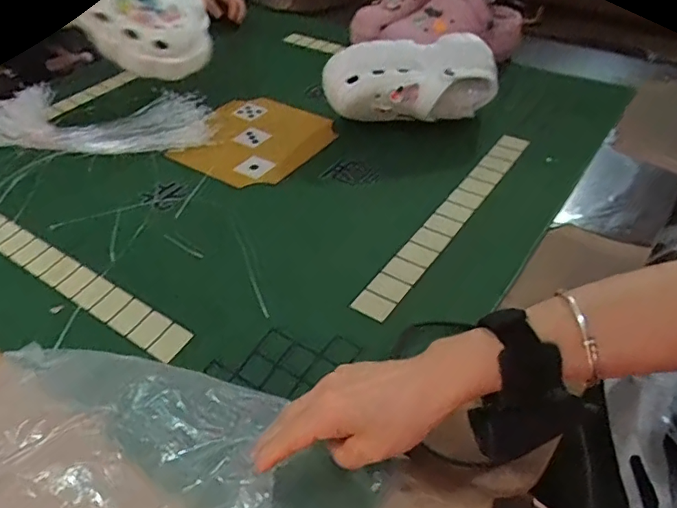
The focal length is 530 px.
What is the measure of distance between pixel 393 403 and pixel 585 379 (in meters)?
0.130

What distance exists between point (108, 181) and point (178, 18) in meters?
0.263

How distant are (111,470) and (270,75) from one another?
3.222ft

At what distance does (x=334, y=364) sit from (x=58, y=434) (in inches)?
9.35

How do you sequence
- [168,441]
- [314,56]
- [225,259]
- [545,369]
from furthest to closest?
[314,56] → [225,259] → [168,441] → [545,369]

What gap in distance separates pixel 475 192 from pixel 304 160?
25.1 centimetres

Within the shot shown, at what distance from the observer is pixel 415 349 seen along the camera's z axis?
1.797 ft

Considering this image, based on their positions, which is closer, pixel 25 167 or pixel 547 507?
pixel 547 507

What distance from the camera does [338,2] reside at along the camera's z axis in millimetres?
1333

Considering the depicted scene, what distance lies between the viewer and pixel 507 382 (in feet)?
1.091

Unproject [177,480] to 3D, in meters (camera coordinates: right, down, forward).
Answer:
(-0.121, 0.171, 0.398)

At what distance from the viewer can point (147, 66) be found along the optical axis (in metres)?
0.782

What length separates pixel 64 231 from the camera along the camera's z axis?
667mm

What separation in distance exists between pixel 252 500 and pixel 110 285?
33.5cm

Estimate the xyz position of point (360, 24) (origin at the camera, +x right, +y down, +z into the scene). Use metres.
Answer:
(0.042, -0.432, 0.996)

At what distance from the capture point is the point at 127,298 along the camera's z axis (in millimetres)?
582

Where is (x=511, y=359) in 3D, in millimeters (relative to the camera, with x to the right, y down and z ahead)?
(105, 64, 322)

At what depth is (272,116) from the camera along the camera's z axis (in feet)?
2.855

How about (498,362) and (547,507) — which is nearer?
(498,362)

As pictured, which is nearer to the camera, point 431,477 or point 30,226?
point 431,477

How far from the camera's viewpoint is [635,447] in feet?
2.223

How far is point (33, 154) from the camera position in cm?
79.0

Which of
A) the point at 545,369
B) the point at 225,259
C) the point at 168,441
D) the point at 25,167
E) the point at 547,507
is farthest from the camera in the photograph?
the point at 25,167
